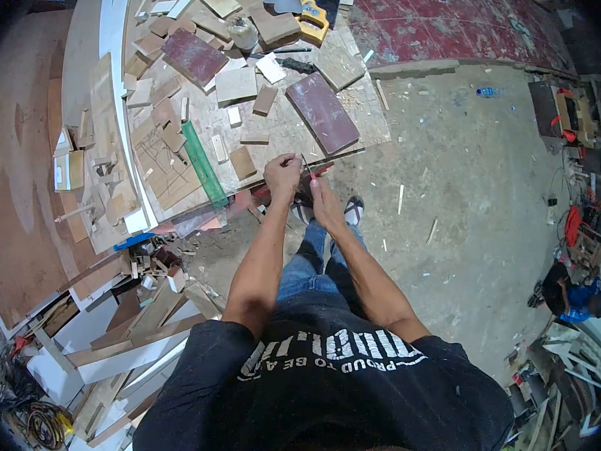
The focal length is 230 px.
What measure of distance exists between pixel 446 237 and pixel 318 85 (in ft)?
4.357

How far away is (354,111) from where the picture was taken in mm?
509

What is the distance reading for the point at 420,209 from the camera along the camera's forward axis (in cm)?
126.8

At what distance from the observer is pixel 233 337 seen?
28.1 cm

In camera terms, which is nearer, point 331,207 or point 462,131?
point 331,207

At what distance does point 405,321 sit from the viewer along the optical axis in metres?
0.353

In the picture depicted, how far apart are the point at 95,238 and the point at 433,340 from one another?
1092 mm

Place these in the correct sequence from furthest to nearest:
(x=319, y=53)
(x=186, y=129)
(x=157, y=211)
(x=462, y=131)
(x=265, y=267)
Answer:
1. (x=462, y=131)
2. (x=157, y=211)
3. (x=186, y=129)
4. (x=319, y=53)
5. (x=265, y=267)

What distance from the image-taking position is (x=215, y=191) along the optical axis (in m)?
0.585

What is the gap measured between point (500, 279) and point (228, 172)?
221.5cm

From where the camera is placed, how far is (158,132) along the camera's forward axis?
53.0 centimetres

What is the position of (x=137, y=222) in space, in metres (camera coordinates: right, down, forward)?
(-0.515, -0.015, 0.597)

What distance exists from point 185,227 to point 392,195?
1097 millimetres

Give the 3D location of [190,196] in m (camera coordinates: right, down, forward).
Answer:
(-0.307, -0.083, 0.592)

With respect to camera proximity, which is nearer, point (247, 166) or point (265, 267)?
point (265, 267)

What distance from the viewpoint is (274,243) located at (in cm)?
42.0

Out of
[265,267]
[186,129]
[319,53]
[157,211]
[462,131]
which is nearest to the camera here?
[265,267]

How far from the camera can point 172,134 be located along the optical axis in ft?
1.723

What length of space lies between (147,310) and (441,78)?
244.6 cm

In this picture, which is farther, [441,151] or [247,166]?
[441,151]

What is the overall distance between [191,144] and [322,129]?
0.347m

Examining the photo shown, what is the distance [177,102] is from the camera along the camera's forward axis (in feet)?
1.664

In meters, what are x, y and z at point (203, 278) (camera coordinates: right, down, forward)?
(-0.695, 0.376, 1.530)
